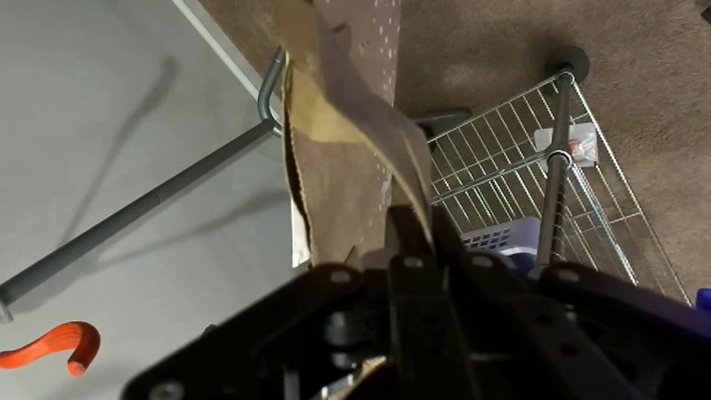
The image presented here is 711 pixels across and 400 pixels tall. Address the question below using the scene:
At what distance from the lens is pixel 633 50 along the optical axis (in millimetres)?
1180

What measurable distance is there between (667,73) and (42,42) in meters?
1.341

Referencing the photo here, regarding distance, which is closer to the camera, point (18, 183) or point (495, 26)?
point (18, 183)

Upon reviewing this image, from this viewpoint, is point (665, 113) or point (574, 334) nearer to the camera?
point (574, 334)

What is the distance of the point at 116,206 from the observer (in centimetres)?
99.0

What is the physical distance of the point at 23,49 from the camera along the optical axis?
1013mm

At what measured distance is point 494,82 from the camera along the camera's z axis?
131.1 centimetres

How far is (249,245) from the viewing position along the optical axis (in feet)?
3.905

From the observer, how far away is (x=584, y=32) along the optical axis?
1.197 meters

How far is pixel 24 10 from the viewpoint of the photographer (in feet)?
3.484

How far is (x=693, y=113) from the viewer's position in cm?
120.3

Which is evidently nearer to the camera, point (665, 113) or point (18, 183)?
point (18, 183)

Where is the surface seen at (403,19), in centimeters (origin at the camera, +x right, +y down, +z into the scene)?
(12.1, -45.7, 132.5)

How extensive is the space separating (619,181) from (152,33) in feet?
4.029

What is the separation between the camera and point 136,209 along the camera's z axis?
84.1 centimetres

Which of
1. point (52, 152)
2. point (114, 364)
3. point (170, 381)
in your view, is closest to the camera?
point (170, 381)

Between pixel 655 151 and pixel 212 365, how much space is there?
1397 millimetres

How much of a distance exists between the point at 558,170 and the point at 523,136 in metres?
0.712

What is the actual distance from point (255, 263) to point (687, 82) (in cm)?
103.0

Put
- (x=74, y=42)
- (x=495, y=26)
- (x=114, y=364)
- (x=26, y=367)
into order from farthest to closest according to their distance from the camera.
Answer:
(x=495, y=26)
(x=74, y=42)
(x=114, y=364)
(x=26, y=367)

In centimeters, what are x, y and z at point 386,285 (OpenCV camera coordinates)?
(0.7, 2.0, 12.3)

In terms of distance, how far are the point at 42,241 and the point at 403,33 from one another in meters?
0.952

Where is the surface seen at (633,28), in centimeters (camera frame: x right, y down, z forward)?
(60.2, -37.2, 116.2)
